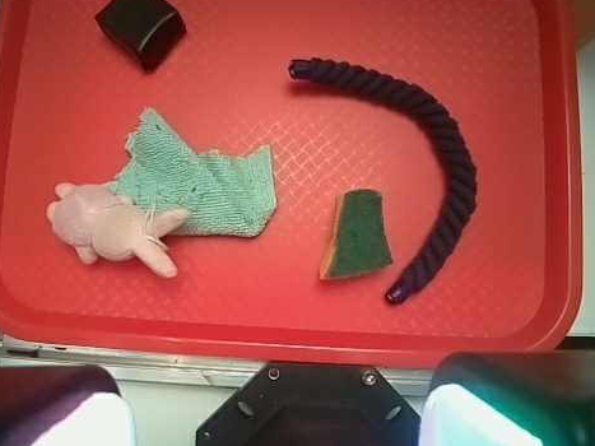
What's nearer the camera in this picture, the surface at (x=367, y=26) or the small pale-pink plush bunny? Don't guess: give "N/A" if it isn't shown.
Answer:
the small pale-pink plush bunny
Point to the blue-green rag, then give the depth in cm. Don't guess: give "N/A" if it isn't shown.
Answer:
(x=207, y=189), 26.9 centimeters
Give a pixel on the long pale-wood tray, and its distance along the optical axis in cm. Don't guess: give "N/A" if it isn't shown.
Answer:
N/A
depth from camera for the orange plastic tray located at (x=559, y=159)
(Unit: cm)
Don't guess: give "N/A" if it isn't shown.
Answer:
30.5 centimeters
